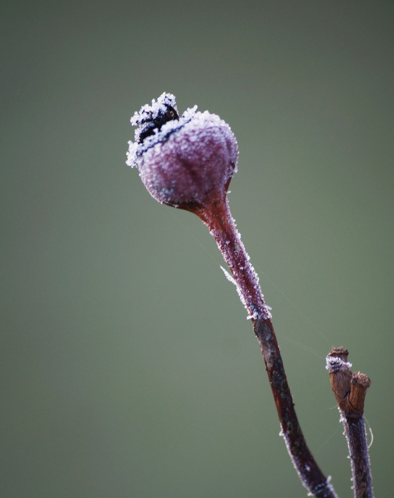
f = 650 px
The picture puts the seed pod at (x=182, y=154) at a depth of 0.063 m.
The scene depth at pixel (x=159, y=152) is 0.063 m.
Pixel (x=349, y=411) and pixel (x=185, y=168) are 0.030 m apart.
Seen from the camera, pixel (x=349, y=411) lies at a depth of 0.067 m.
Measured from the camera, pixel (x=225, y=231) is 0.067 m away.
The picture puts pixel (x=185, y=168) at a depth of 0.063 m.
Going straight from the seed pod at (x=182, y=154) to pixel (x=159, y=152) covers 0.002 m.
